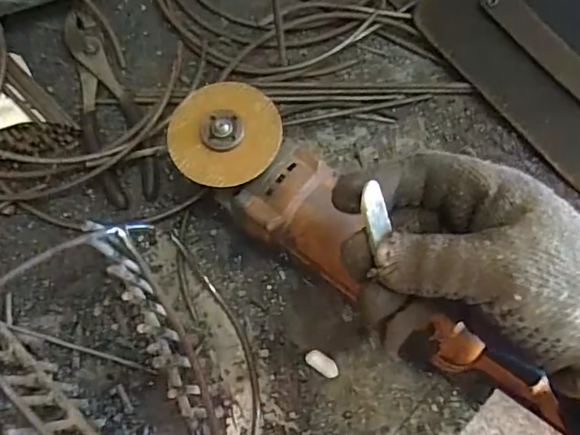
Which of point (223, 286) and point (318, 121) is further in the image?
point (318, 121)

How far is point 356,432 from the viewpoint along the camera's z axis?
362mm

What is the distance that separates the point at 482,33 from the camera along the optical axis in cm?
42.6

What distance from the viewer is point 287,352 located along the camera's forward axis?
38.4 cm

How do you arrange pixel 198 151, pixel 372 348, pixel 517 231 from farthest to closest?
pixel 372 348 → pixel 198 151 → pixel 517 231

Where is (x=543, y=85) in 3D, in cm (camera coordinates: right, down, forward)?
(19.9, -10.3, 41.1)

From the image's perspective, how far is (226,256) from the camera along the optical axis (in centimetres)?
41.4

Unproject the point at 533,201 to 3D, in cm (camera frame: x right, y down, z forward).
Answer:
(11.0, -0.7, 23.7)

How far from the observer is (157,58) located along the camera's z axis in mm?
474

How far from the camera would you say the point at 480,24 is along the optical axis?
0.425 metres

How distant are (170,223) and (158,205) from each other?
0.069ft

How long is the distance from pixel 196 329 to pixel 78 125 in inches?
7.91

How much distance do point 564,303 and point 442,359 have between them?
131mm

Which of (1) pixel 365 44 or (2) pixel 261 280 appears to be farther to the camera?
(1) pixel 365 44

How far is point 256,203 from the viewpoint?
1.161ft

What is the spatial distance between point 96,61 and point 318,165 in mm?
239

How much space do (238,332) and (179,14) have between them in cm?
29.7

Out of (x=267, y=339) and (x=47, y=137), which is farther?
(x=47, y=137)

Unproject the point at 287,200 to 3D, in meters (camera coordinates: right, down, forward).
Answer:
(-0.002, -0.011, 0.350)

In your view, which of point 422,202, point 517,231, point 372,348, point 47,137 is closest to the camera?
point 517,231

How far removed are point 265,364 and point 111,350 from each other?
114 millimetres

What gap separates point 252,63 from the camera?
472 mm

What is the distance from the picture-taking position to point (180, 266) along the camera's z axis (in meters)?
0.408
